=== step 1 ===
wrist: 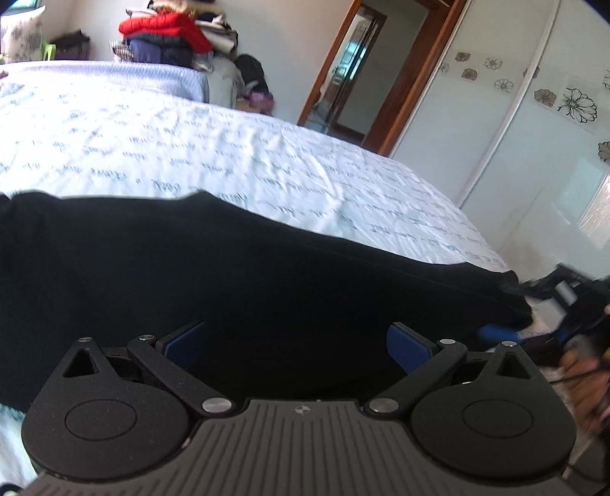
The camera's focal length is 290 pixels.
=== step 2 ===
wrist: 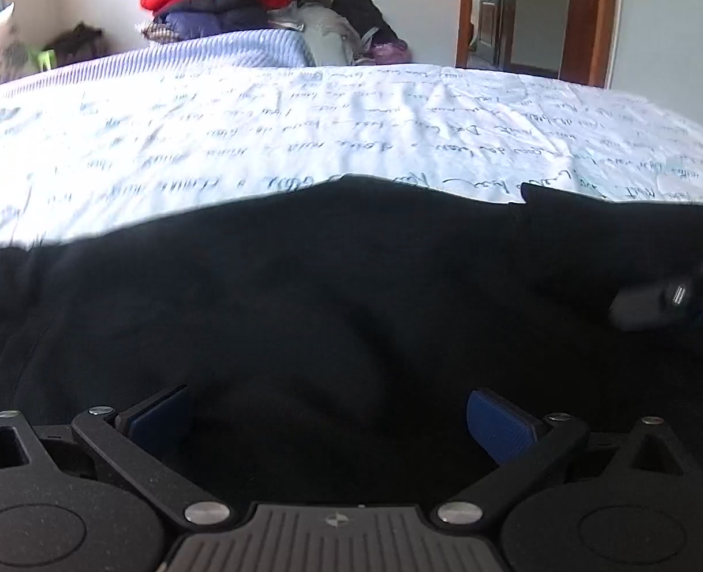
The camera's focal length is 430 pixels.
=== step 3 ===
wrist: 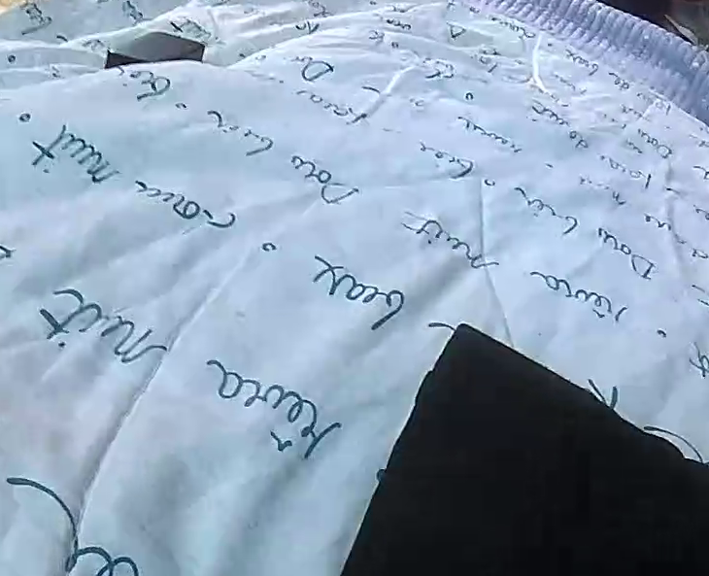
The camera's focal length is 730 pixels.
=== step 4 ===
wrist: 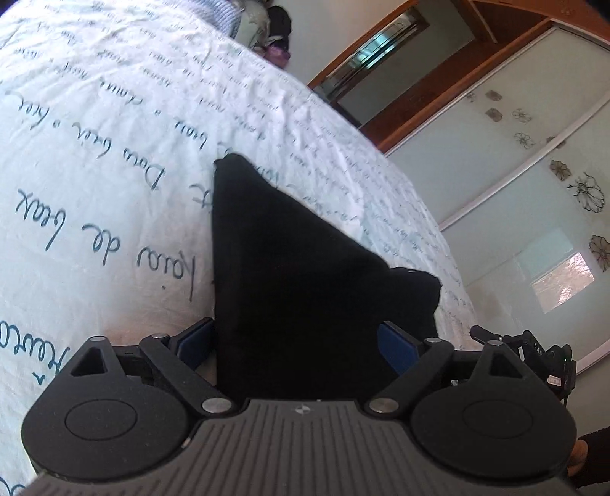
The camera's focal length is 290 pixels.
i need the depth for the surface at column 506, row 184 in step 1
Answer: The camera is 0.796 m from the surface at column 506, row 184 in step 1.
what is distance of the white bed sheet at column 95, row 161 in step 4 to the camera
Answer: 0.130 m or so.
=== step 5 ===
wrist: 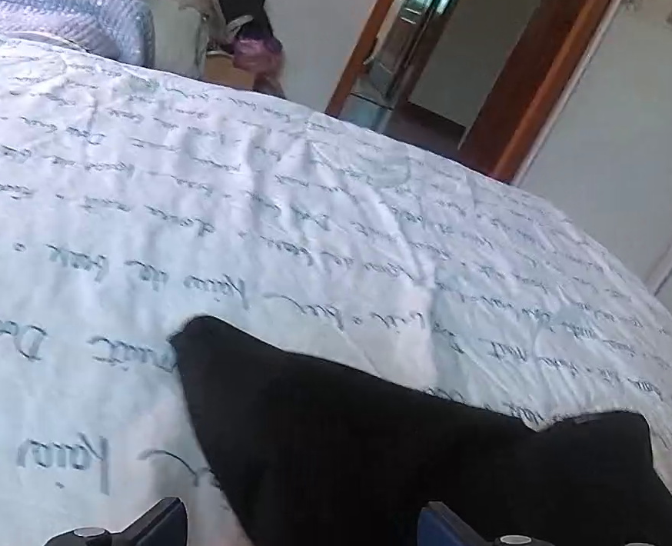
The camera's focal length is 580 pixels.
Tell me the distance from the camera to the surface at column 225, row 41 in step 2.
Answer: 1.018 m, roughly.
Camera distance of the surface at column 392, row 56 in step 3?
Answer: About 0.517 m.
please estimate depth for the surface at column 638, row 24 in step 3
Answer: Close to 1.041 m.
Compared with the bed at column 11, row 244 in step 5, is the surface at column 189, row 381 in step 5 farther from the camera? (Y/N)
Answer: N
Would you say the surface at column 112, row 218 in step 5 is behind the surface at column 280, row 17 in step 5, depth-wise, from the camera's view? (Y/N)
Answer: N
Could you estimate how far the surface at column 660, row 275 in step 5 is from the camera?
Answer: That's 1.049 m.
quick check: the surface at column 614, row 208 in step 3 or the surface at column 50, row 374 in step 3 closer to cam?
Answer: Should be the surface at column 50, row 374 in step 3.
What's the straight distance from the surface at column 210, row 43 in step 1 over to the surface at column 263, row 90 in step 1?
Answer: ~0.628 m
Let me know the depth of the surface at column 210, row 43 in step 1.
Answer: The depth is 1.575 m.
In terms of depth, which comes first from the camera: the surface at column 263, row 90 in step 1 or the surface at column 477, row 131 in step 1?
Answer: The surface at column 477, row 131 in step 1 is closer.
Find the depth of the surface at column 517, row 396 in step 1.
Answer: The surface at column 517, row 396 in step 1 sits about 0.052 m away.
